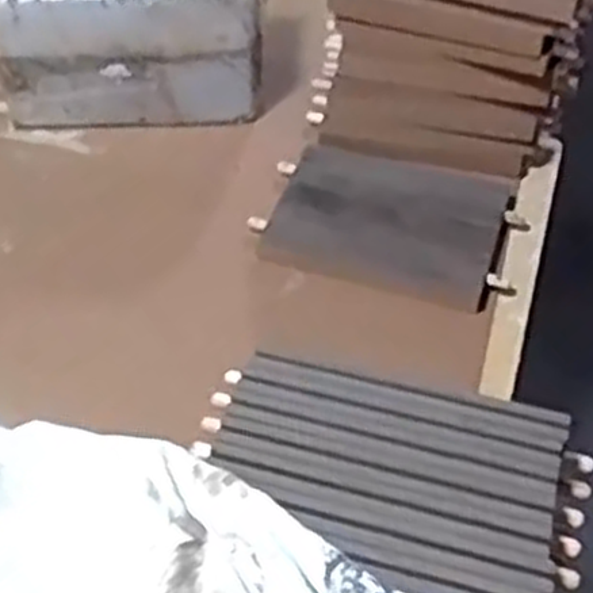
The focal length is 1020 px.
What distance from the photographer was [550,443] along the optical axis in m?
0.474

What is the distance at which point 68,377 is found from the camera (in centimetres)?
61.8

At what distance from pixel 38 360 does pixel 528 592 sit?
333 millimetres

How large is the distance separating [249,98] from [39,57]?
167 millimetres

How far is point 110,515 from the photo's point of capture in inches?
17.31

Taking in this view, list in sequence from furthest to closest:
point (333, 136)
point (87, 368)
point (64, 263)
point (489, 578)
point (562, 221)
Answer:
point (562, 221) → point (333, 136) → point (64, 263) → point (87, 368) → point (489, 578)

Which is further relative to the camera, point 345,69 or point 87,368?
point 345,69

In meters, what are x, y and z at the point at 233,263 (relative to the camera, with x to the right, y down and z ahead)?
(-0.044, -0.023, 0.707)

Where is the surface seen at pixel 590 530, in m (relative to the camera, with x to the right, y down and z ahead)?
(0.430, 0.341, 1.535)

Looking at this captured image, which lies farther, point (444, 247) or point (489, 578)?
point (444, 247)

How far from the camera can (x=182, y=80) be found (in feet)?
2.580

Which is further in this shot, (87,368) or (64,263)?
(64,263)

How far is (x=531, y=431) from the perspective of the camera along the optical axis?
0.477m

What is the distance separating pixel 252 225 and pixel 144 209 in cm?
8.5

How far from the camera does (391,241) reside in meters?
0.721

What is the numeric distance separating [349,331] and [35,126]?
33.2cm

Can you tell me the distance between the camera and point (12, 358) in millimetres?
622

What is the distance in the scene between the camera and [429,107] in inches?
30.24

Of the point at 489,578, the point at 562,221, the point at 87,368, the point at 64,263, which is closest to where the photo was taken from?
the point at 489,578

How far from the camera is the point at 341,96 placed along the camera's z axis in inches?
30.77

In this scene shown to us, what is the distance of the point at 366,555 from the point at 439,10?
1.364 feet

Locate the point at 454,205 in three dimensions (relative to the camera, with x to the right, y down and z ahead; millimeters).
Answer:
(114, -67, 744)

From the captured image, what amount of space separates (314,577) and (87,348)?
0.938 feet
